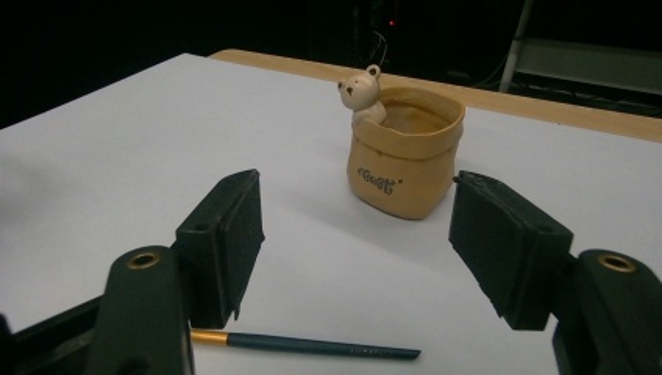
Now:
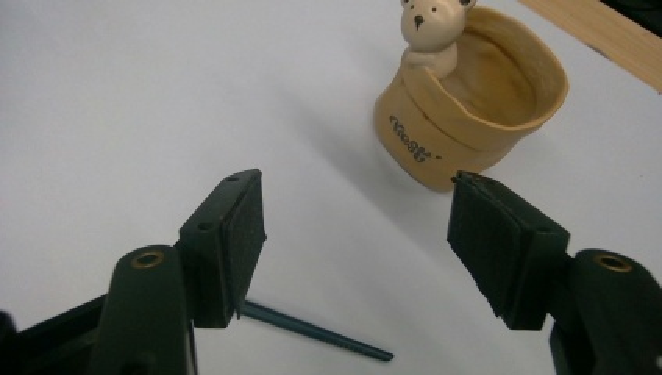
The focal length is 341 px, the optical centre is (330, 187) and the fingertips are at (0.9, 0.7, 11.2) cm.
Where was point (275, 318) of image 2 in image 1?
[286, 344]
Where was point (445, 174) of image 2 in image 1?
[413, 196]
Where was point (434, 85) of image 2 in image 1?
[375, 126]
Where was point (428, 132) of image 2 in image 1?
[385, 163]
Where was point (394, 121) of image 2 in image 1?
[361, 171]
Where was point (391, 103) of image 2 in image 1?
[355, 161]
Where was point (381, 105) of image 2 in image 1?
[350, 167]
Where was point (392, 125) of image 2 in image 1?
[361, 175]
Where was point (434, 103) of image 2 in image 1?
[380, 138]
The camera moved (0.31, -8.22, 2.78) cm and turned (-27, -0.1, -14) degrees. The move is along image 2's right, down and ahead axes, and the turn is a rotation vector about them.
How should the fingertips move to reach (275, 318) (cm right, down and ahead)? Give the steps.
Match in image 1: (286, 344)
Lens distortion: small
With the camera's turn undone = (286, 344) rotated by (27, 0.1, 14) degrees = (275, 161)
Disparity in y = 161 - 318 = -157 px
Pixels from centre = 161 - 187 = -26 px
Depth = (focal length × move down - pixels from centre × move ahead) / disparity = (341 × (-8.22) - (-26) × 2.78) / (-157) = (-2803.02 - (-72.28)) / (-157) = -2730.74 / (-157) = 17.4 cm
Right of the camera = (x - centre x) × depth / focal length = (275 - 330) × 17.4 / 341 = -2.8 cm
Down from the camera = (y - centre y) × depth / focal length = (318 - 187) × 17.4 / 341 = 6.7 cm
From the fingertips = (right, down, depth) - fingertips = (-2.8, 6.7, 17.4) - (0.9, 0.7, 11.2) = (-3.7, 6.0, 6.2) cm
Would the fingertips close on that exact spot? no
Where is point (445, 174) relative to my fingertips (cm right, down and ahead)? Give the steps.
Match in image 1: (413, 196)
Lens distortion: small
With the camera's turn undone = (413, 196) rotated by (27, 0.1, 14) degrees = (437, 50)
Disparity in y = 50 - 174 = -124 px
Pixels from centre = 50 - 187 = -137 px
Depth = (focal length × move down - pixels from centre × move ahead) / disparity = (341 × (-8.22) - (-137) × 2.78) / (-124) = (-2803.02 - (-380.86)) / (-124) = -2422.16 / (-124) = 19.5 cm
Right of the camera = (x - centre x) × depth / focal length = (445 - 330) × 19.5 / 341 = 6.6 cm
Down from the camera = (y - centre y) × depth / focal length = (174 - 187) × 19.5 / 341 = -0.7 cm
From the fingertips = (right, down, depth) - fingertips = (6.6, -0.7, 19.5) - (0.9, 0.7, 11.2) = (5.7, -1.4, 8.3) cm
Would the fingertips close on that exact spot? no
